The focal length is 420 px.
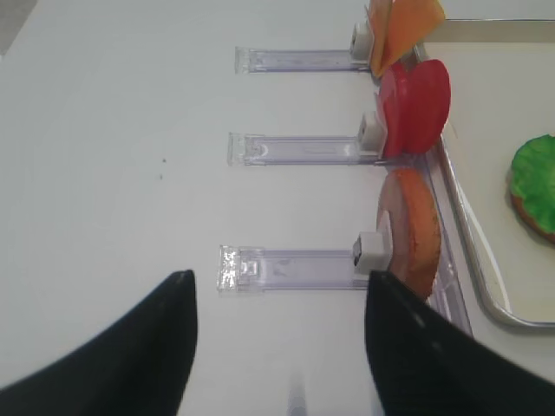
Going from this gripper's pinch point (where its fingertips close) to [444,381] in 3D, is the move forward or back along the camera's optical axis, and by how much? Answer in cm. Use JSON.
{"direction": "back", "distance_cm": 5.2}

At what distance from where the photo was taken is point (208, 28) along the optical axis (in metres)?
0.54

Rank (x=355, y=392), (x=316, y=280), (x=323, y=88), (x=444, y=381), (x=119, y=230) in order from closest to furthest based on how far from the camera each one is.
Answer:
(x=444, y=381), (x=355, y=392), (x=316, y=280), (x=119, y=230), (x=323, y=88)

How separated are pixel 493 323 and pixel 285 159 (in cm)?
22.0

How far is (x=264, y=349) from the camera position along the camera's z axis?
308 millimetres

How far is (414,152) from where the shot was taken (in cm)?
37.9

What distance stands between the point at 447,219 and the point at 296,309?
0.15 meters

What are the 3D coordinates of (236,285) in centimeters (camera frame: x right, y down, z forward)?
(-3.3, 7.7, 33.6)

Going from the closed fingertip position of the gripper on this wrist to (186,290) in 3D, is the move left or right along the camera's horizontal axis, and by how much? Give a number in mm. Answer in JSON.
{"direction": "left", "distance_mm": 24}

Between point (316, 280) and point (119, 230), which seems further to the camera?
point (119, 230)

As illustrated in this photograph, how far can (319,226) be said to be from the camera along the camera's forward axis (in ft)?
1.20

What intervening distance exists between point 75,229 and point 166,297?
307mm

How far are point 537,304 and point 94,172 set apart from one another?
0.39 metres

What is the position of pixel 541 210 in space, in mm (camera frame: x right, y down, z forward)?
(216, 18, 352)

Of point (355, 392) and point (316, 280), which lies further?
point (316, 280)

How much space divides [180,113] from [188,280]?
36.4cm

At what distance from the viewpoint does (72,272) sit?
13.51 inches

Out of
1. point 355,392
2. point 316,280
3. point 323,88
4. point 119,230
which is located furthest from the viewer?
point 323,88

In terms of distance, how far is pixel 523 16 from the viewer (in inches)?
20.69

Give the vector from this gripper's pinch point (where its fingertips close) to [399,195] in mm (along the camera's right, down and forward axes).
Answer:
(78, -23, 156)

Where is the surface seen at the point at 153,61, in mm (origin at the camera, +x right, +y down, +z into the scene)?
(-146, -149, 500)

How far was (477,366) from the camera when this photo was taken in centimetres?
7.2

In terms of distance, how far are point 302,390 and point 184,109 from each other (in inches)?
11.69

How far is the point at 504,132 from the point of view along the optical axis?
0.42 m

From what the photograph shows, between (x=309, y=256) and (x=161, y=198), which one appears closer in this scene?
(x=309, y=256)

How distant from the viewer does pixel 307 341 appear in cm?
31.1

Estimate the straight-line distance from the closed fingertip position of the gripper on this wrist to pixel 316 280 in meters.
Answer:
0.22
